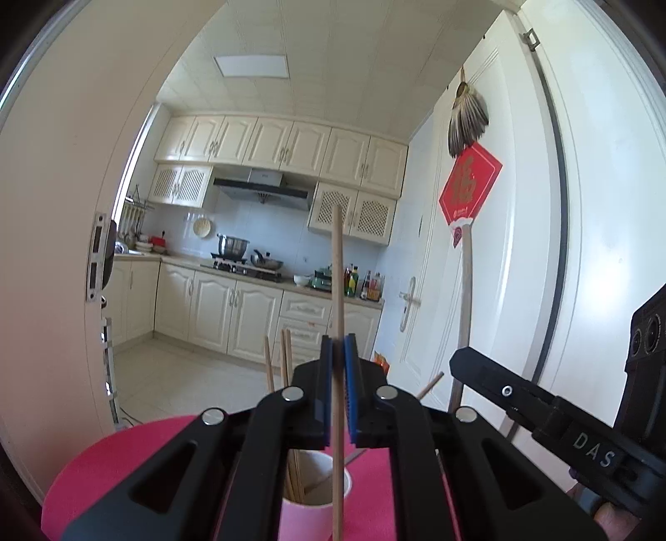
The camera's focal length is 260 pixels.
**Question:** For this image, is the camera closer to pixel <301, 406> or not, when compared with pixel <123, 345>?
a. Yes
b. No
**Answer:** a

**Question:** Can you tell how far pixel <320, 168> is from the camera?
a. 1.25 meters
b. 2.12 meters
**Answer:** b

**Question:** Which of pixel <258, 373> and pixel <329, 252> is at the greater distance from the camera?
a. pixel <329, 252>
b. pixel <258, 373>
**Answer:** a

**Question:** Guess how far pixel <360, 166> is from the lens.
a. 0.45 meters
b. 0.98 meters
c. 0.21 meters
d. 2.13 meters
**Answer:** d

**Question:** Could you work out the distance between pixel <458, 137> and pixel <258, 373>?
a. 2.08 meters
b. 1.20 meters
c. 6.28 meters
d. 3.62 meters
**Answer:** a

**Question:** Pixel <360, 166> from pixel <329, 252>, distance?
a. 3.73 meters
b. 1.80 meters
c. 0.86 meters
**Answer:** c

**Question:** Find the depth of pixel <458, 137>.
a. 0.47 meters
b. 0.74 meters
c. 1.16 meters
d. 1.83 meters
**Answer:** b

